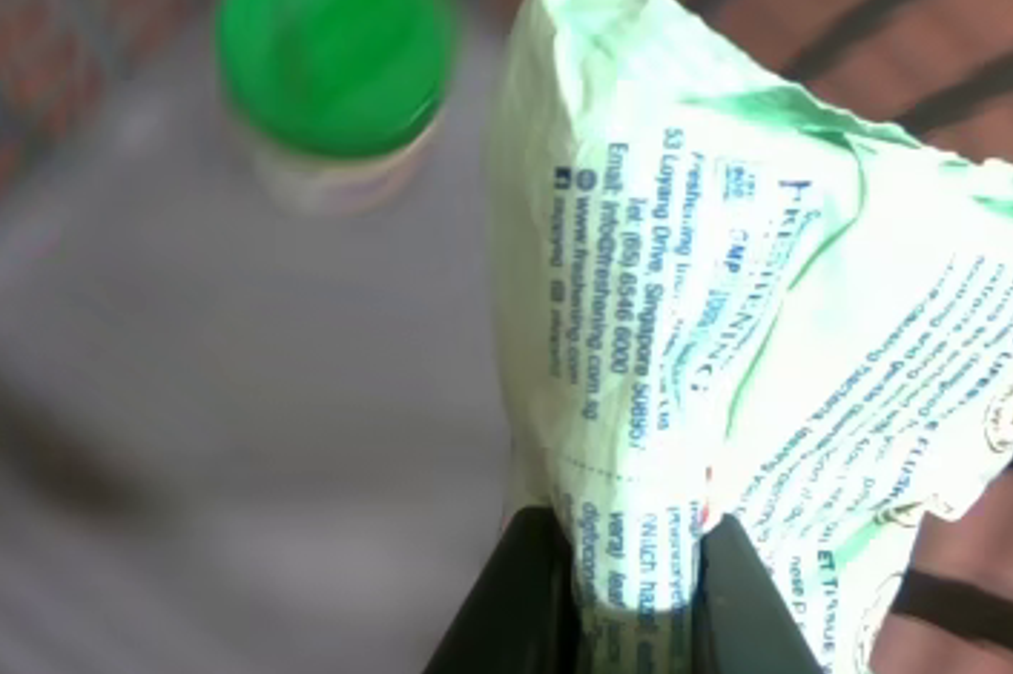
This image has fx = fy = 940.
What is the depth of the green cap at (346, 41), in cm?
24.4
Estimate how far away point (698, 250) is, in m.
0.077
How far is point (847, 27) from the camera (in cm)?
25.2
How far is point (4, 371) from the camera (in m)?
0.284
